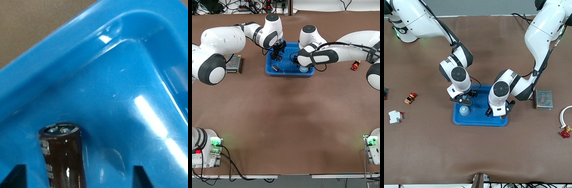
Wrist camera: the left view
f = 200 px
lateral gap to the brown electrolytic capacitor at pixel column 63, row 170	left 0.3 inches
EE-frame vertical error the brown electrolytic capacitor at pixel column 63, row 170	up 0.8 inches
